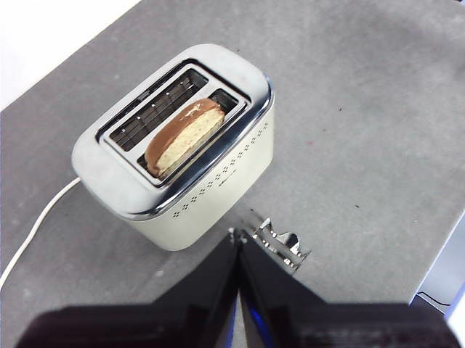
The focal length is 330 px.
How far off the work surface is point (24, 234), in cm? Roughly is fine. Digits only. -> 0
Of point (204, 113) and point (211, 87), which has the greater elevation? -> point (204, 113)
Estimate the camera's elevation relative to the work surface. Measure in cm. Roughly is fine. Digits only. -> 51
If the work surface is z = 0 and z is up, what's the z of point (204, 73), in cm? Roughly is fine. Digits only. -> 18
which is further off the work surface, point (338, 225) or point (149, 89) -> point (149, 89)
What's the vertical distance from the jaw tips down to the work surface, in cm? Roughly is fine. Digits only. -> 38
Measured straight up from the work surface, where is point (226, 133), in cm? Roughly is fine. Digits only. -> 18
